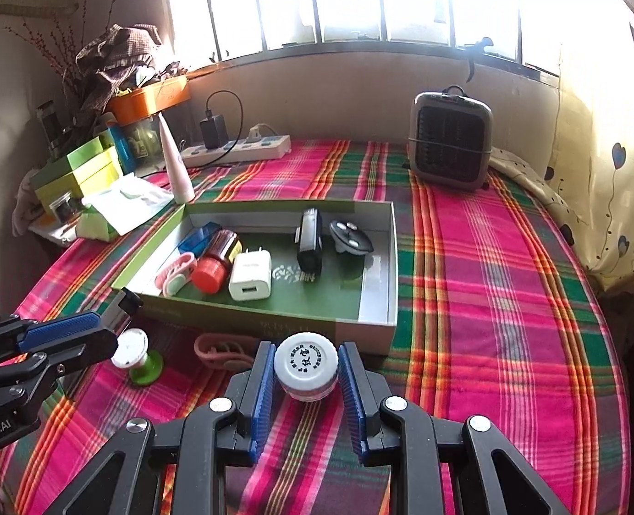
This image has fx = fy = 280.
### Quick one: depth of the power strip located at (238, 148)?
51 centimetres

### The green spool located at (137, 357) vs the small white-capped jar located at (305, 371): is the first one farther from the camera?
Yes

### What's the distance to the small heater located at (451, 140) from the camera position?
33 centimetres

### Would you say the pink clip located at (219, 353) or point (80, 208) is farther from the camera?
Point (80, 208)

